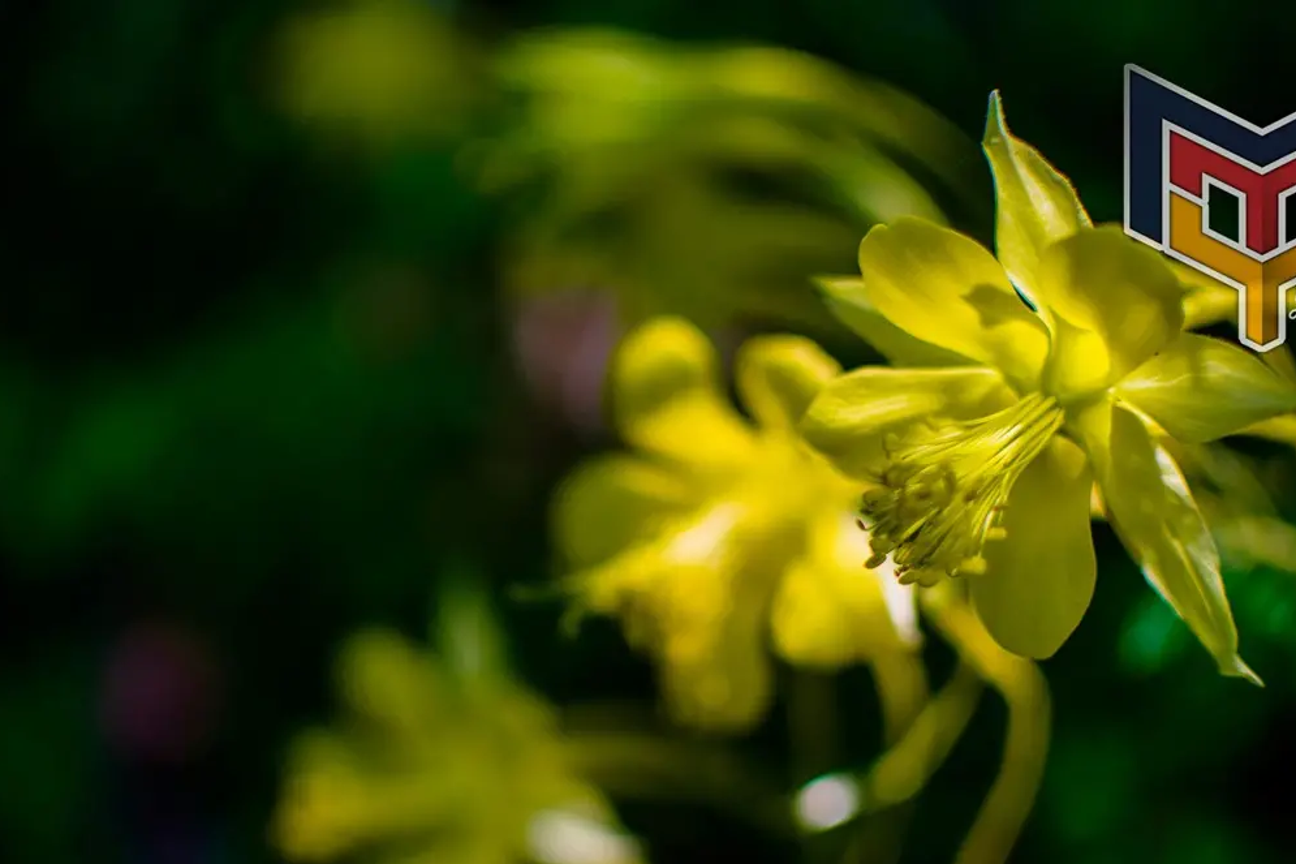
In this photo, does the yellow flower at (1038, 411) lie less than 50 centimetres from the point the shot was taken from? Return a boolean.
True
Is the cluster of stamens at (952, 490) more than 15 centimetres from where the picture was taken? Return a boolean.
True
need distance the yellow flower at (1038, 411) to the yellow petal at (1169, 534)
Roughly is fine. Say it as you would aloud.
Two centimetres
